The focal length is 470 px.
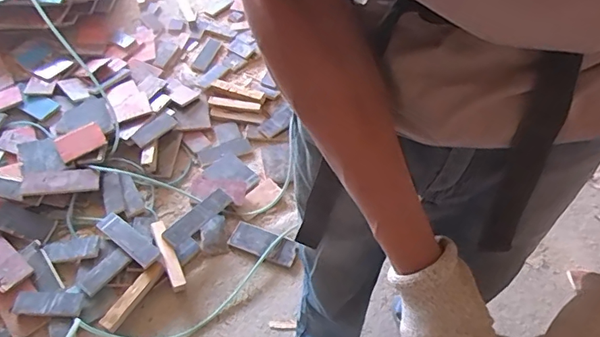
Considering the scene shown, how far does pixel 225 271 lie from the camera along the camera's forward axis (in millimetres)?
1299

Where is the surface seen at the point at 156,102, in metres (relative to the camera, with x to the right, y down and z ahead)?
(-0.515, -0.236, 1.658)

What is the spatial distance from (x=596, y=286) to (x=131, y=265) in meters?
1.159

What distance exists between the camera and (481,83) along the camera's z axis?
1.159 ft

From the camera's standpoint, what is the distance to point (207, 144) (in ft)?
5.242

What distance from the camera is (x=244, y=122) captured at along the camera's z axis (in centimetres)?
164.5

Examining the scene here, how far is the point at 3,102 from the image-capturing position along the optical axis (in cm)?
161.8

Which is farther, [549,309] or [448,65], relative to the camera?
[549,309]

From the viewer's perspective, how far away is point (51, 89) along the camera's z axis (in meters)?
1.700

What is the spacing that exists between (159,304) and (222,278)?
0.182 metres

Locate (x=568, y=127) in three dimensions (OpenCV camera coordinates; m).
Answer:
(0.203, -0.030, 0.372)

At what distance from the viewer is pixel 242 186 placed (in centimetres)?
147.4

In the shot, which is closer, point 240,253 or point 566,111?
point 566,111

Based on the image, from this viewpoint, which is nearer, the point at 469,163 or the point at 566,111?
the point at 566,111

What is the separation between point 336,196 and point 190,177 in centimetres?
106.3

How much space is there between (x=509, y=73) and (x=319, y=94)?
13.5 cm

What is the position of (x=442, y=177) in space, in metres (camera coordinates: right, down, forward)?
(0.149, 0.010, 0.504)

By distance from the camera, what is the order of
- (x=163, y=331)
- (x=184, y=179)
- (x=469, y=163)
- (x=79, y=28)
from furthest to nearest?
1. (x=79, y=28)
2. (x=184, y=179)
3. (x=163, y=331)
4. (x=469, y=163)

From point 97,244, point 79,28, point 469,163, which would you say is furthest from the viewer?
point 79,28

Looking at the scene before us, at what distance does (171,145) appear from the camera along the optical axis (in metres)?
1.568

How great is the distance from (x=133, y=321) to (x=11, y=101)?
3.226 ft

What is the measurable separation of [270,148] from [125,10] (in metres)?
1.046

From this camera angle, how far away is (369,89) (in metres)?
0.365
